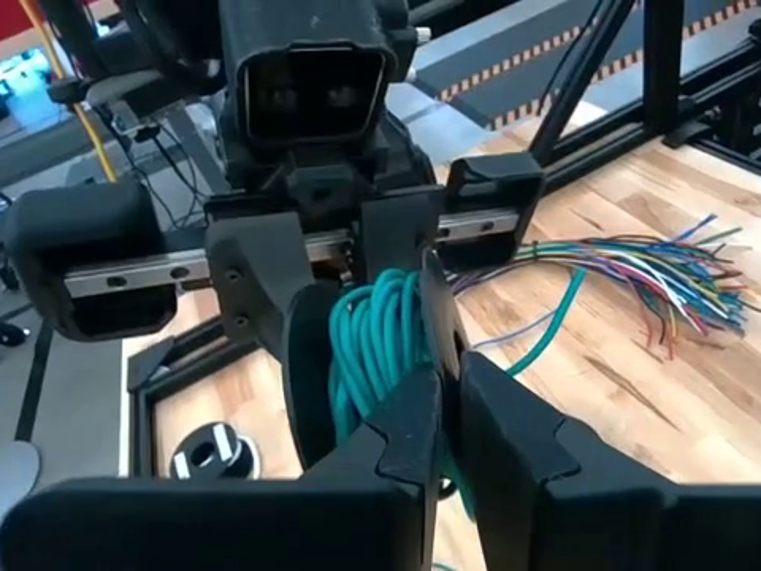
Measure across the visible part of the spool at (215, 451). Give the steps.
Actual size ≈ 7.3 cm
Opposite edges: (176, 451), (257, 451)
Size in the image = 257 − 176 = 81 px
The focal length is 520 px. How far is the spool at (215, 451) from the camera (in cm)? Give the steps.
Depth = focal length × actual size / size in the image = 520 × 7.3 / 81 = 46.9 cm
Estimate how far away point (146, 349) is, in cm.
60.8
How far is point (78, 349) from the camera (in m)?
1.951
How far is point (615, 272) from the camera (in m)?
0.508
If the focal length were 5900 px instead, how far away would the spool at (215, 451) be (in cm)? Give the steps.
Depth = focal length × actual size / size in the image = 5900 × 7.3 / 81 = 531.7 cm
